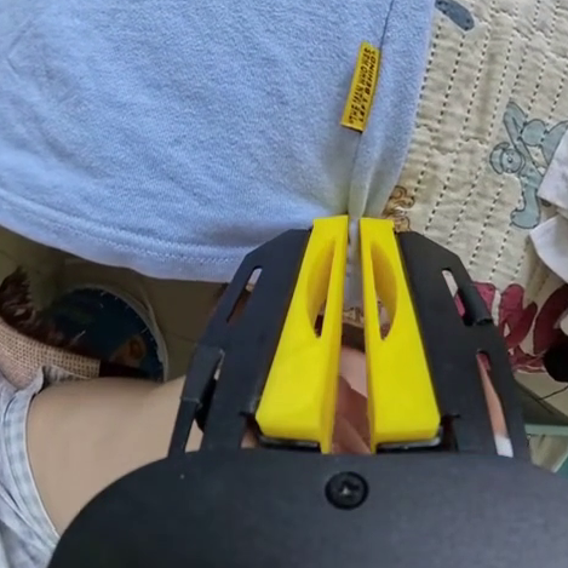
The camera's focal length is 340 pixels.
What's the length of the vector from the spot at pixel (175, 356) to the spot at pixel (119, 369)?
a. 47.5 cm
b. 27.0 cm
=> b
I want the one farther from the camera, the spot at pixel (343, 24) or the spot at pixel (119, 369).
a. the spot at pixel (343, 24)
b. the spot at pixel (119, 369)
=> b
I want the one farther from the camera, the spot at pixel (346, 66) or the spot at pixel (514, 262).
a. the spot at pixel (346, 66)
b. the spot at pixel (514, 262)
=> b
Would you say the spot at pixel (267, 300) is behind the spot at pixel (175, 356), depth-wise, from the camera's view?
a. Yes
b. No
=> b
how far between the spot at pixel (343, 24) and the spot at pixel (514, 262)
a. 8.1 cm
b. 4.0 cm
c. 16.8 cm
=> c
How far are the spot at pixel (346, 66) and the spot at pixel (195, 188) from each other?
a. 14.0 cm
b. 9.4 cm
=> b
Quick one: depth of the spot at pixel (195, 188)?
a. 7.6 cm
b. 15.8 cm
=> b
